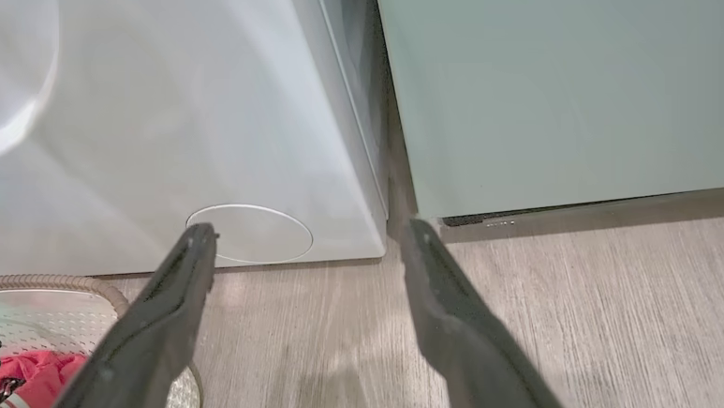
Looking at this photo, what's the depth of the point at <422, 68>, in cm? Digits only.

24.2

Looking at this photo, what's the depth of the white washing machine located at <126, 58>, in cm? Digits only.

22.2

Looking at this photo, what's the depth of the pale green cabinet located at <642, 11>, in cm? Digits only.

21.7

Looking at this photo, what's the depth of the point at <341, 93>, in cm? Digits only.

26.4

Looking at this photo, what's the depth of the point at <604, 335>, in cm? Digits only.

40.2

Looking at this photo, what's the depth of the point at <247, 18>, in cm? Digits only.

20.4

